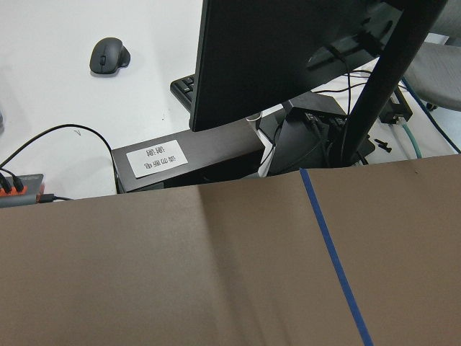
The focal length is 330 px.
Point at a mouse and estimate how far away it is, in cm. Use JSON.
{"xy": [109, 55], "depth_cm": 68.7}
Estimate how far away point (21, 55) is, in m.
0.697
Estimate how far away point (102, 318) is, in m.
0.333
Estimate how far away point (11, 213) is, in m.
0.385
